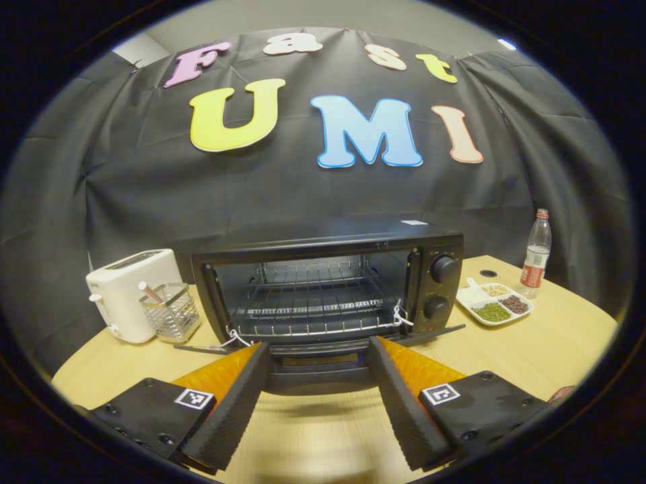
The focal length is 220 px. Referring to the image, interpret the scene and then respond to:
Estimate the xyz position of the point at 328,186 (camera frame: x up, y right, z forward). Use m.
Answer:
(0.184, 0.016, 0.609)

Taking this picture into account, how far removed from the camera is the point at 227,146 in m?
0.551

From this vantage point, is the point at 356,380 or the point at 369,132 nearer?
the point at 356,380

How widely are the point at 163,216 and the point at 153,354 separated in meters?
0.489

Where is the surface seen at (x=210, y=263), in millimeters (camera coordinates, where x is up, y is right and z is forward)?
(-30, -136, 235)

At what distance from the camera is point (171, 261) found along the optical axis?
0.435 metres

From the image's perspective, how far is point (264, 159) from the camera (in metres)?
0.575

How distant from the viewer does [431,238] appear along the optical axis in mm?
242

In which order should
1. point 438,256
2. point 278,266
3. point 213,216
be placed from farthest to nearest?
point 213,216
point 278,266
point 438,256

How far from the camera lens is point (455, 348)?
261mm

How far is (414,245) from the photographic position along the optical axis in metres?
0.242

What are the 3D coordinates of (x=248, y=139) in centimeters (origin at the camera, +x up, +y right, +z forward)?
(35.6, -22.1, 55.7)

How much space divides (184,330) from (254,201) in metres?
0.432

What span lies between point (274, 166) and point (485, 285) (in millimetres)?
677

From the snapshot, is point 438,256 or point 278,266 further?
point 278,266

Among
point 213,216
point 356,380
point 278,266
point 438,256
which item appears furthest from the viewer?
point 213,216

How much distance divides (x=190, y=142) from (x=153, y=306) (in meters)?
0.572

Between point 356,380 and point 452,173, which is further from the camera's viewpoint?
point 452,173

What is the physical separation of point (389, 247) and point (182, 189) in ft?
2.060

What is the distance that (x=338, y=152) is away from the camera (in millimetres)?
598

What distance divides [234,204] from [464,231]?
0.781 m

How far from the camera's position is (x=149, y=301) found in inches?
11.33

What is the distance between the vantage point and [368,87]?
1.897 ft
